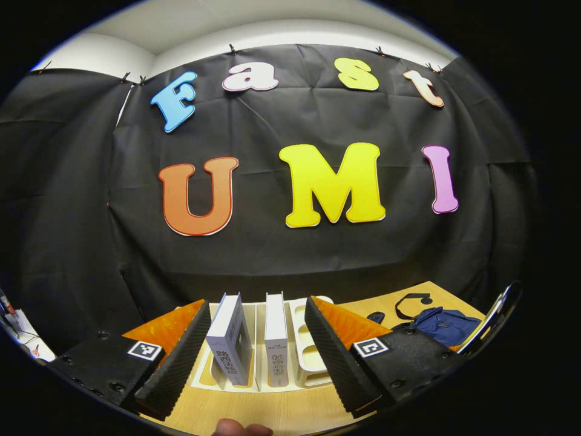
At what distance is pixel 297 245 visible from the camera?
554mm

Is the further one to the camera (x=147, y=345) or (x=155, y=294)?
(x=155, y=294)

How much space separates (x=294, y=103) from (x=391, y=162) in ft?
1.214

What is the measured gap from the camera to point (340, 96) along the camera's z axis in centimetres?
50.6

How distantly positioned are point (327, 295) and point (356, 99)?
764mm

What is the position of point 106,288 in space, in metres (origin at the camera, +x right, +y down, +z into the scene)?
(-0.620, 0.283, 0.380)

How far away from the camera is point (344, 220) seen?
0.551 metres

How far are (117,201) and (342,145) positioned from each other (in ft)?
2.497

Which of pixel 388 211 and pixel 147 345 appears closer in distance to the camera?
pixel 147 345

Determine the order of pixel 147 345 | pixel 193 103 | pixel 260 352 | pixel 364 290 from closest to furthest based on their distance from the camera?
pixel 147 345 → pixel 260 352 → pixel 193 103 → pixel 364 290

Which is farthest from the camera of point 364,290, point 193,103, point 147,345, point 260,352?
point 364,290

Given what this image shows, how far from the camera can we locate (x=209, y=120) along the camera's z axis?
1.574 ft

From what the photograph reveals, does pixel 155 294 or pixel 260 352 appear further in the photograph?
pixel 155 294

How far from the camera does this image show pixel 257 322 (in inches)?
14.61

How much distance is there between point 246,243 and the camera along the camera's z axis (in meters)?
0.544

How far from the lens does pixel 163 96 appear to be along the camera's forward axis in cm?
43.3

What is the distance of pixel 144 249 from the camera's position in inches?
19.60

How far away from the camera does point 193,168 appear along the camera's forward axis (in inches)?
19.45

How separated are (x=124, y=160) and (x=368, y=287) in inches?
38.71

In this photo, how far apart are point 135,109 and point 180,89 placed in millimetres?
190

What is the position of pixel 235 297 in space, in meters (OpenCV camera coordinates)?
(-0.097, 0.168, 0.316)

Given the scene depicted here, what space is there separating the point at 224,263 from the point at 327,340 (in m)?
0.517

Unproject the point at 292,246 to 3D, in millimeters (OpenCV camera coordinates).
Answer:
(6, 93, 554)
